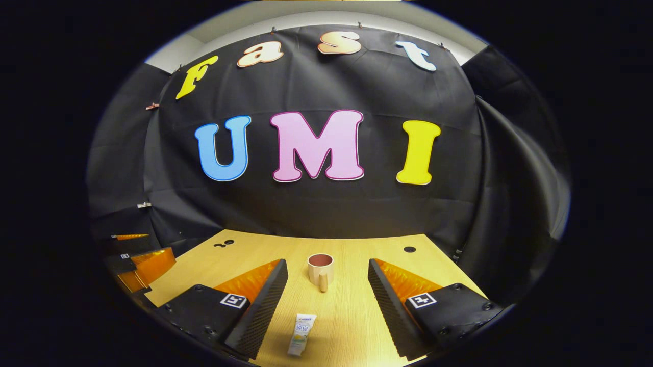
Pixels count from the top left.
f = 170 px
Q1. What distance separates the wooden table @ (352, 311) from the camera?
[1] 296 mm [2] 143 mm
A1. [1] 296 mm

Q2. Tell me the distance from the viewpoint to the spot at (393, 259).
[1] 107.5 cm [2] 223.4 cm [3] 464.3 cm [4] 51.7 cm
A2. [4] 51.7 cm

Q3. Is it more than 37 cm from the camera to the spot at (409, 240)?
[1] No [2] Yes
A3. [2] Yes

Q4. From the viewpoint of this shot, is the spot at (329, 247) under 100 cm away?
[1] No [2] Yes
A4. [2] Yes

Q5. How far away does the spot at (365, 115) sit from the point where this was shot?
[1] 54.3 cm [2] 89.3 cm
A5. [1] 54.3 cm

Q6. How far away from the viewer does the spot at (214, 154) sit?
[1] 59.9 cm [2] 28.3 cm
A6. [1] 59.9 cm

